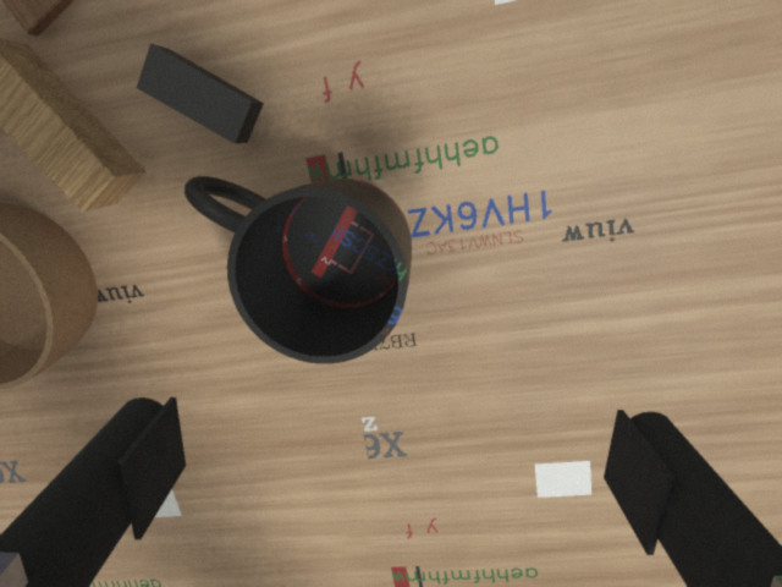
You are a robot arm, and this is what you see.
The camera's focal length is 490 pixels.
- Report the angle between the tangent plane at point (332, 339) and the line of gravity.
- Roughly 2°.
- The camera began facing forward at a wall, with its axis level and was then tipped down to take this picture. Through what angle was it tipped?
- Roughly 70°.
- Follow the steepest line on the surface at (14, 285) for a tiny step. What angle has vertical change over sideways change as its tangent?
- Roughly 0°.
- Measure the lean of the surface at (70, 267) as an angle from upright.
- Roughly 7°.
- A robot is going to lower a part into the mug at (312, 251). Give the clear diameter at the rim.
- Roughly 79 millimeters.
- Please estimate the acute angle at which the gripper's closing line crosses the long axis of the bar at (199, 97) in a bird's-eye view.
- Roughly 27°.
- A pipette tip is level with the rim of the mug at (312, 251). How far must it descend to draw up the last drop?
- Roughly 71 millimeters.
